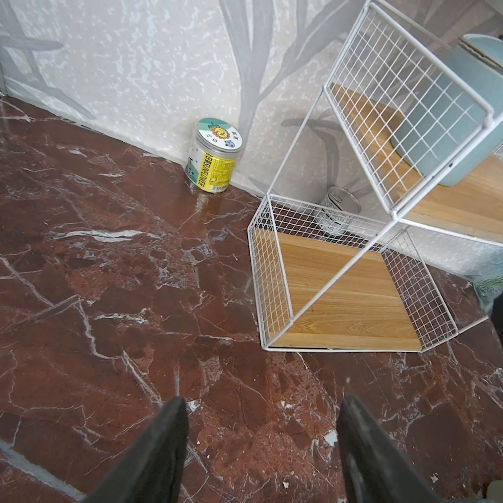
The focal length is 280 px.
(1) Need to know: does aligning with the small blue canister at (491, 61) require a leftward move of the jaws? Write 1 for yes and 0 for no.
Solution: 0
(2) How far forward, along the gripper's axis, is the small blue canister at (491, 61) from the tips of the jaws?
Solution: 15.9 centimeters
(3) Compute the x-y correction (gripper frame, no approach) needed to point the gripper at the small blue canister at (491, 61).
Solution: right by 15.3 centimeters, up by 10.8 centimeters
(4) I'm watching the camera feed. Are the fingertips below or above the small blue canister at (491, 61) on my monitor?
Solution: below
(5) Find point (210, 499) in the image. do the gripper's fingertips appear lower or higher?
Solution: higher
